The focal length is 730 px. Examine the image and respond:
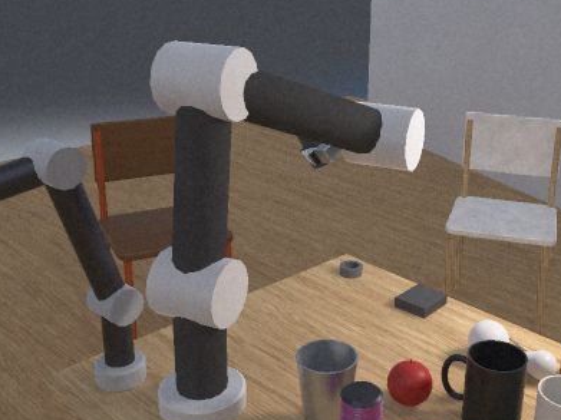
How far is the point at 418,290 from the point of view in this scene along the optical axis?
1.392 m

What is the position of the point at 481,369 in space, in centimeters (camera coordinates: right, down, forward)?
(27.5, 21.9, 98.4)

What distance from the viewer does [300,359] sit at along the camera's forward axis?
1034mm

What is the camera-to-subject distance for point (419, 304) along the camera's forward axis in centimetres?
133.8

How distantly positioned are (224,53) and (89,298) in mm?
441

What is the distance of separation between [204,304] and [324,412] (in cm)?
22.3

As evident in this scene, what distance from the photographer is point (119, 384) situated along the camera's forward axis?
1.136 meters

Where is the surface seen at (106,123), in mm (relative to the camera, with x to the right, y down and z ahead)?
(-669, -336, 2896)

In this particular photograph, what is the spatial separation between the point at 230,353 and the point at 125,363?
17.8 cm

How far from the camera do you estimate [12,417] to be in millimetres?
2571

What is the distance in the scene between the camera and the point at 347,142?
105.7 cm

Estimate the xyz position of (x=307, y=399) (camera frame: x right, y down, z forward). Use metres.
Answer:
(0.039, 0.260, 1.012)

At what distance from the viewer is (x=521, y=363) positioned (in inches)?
40.26

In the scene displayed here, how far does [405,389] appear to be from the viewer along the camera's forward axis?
1.058 meters

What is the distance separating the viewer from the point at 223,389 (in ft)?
3.528
